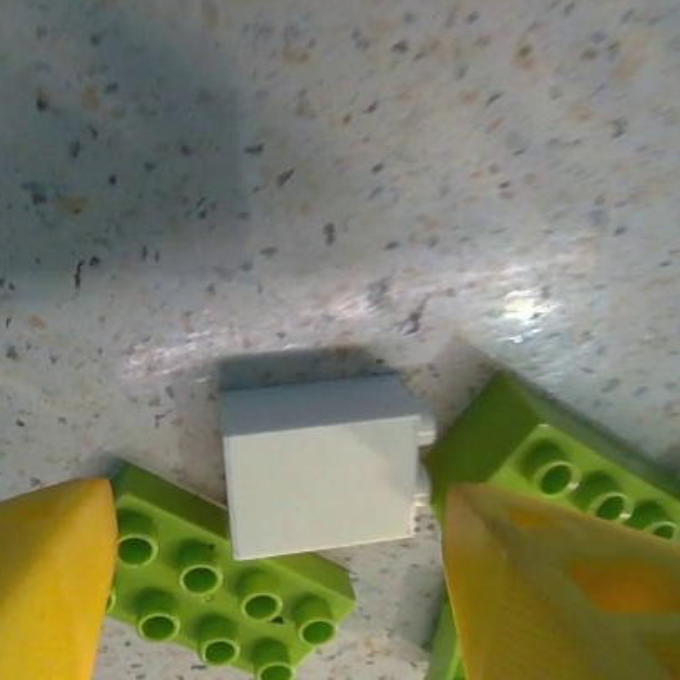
What's the white lego @ <323, 470>'s width?
Options: 18 millimeters | 38 millimeters | 80 millimeters | 171 millimeters
38 millimeters

how far apart the lime green lego @ <253, 617> and the white lego @ <323, 470>
Options: 23 millimeters | 42 millimeters
42 millimeters

Could you estimate how far the lime green lego @ <253, 617> is from the camera?
Options: 286 millimeters | 142 millimeters
142 millimeters

